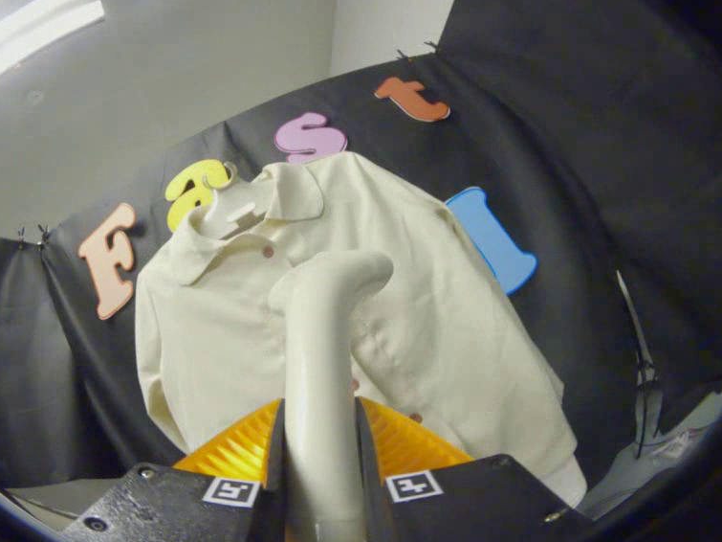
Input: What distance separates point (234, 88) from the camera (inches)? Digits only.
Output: 73.4
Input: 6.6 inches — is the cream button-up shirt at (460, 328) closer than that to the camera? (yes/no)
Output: No.
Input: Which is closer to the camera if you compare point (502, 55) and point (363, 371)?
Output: point (363, 371)
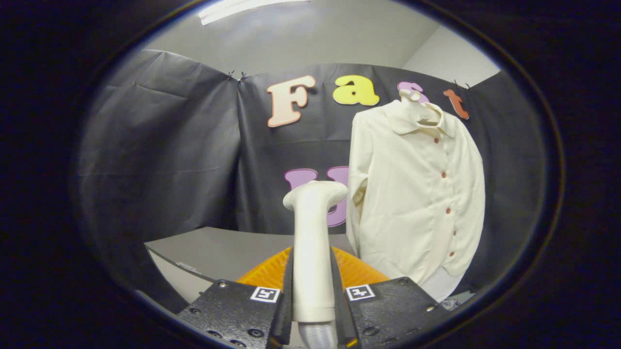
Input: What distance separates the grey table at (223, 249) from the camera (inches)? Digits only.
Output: 12.8
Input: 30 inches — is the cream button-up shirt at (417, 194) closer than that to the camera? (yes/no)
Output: Yes.
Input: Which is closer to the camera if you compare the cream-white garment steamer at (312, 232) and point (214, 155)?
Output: cream-white garment steamer at (312, 232)
